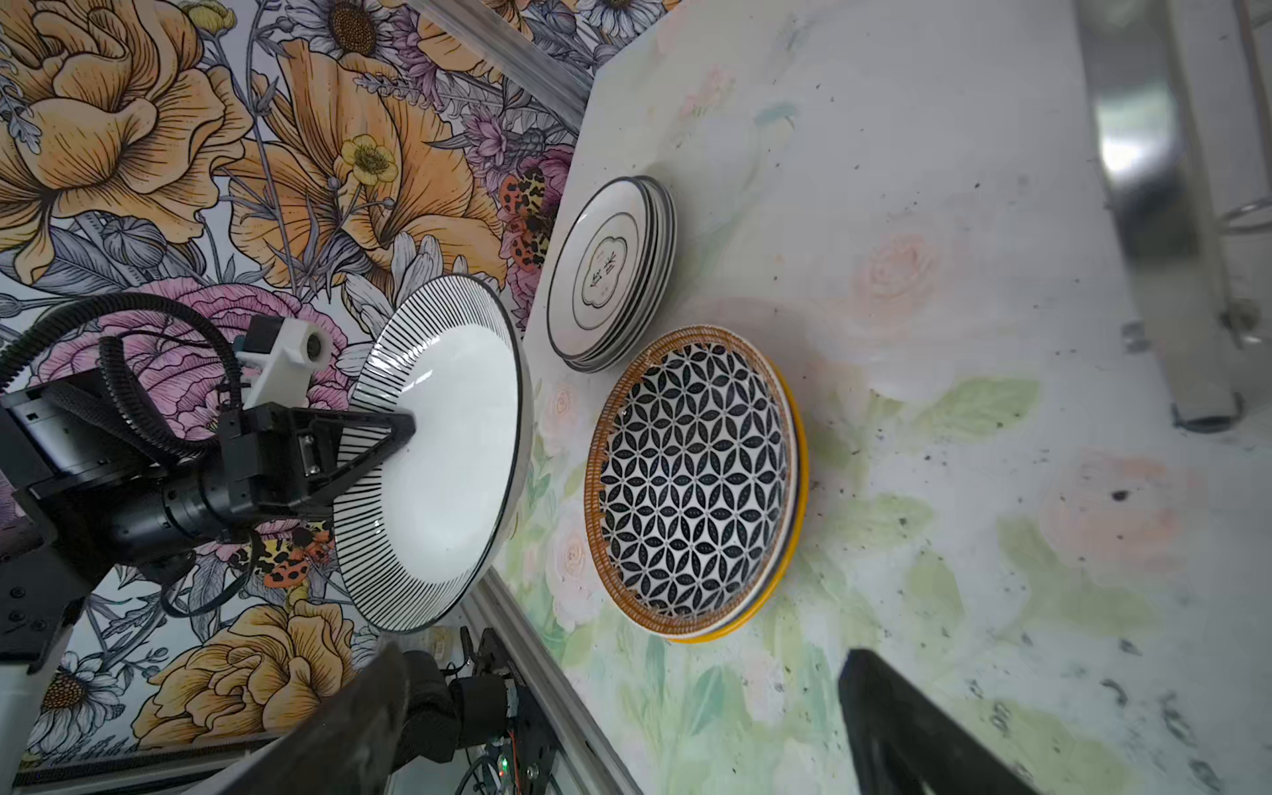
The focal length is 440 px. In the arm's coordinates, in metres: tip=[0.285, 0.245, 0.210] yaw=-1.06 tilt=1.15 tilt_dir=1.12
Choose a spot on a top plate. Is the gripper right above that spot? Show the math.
Top plate: pixel (603, 260)
Spot straight below the gripper: (951, 636)
Gap right in the picture ≈ -0.224 m
Gap up in the picture ≈ 0.334 m
Picture right, in the arm's axes = (cos(yaw), sin(yaw)) = (cos(-1.06), sin(-1.06)) = (0.489, -0.872)
Picture up, in the arm's axes = (-sin(yaw), cos(yaw)) = (0.872, 0.489)
Move = gap right · picture right + gap up · picture up = -0.224 · (0.489, -0.872) + 0.334 · (0.872, 0.489) = (0.182, 0.359) m
Target = tip + move = (0.285, 0.245) + (0.182, 0.359) = (0.467, 0.604) m
Length of the move = √(0.182² + 0.359²) = 0.402 m
Lined up (within 0.02 m)? 0.402 ≥ 0.02, so no
